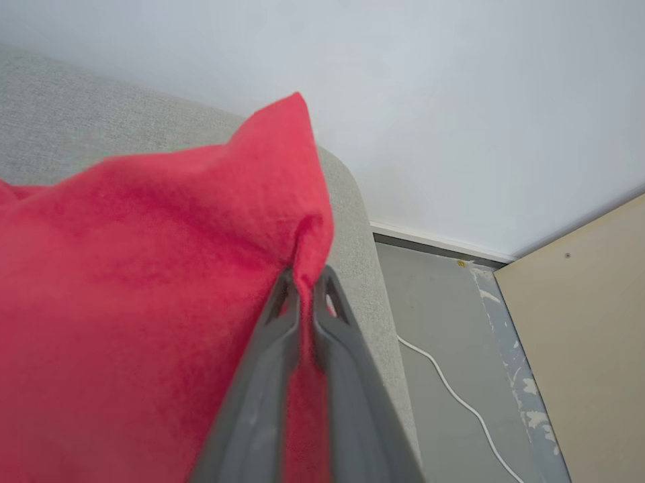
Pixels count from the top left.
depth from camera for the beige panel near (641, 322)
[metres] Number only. 0.664
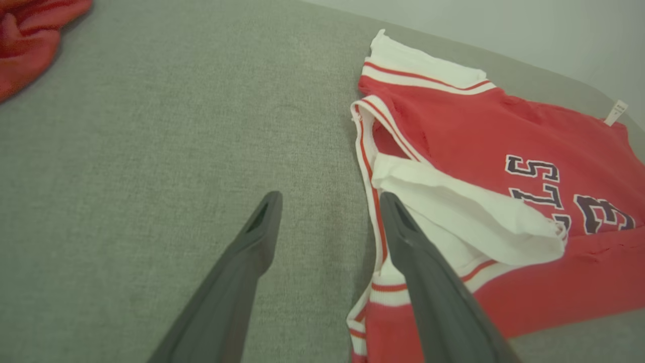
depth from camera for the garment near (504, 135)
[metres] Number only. 0.232
